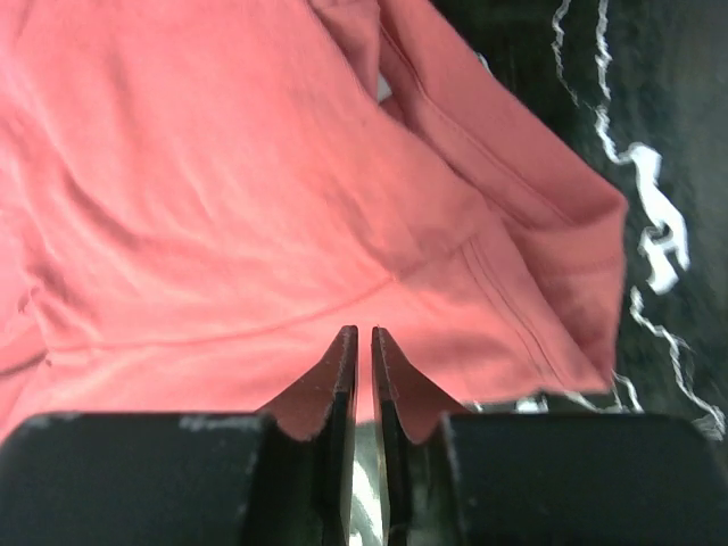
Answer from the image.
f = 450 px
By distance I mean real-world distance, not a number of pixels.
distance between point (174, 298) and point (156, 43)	103 mm
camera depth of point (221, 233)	181 mm
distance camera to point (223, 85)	157 mm
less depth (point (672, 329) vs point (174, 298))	point (672, 329)
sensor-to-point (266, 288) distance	186 mm
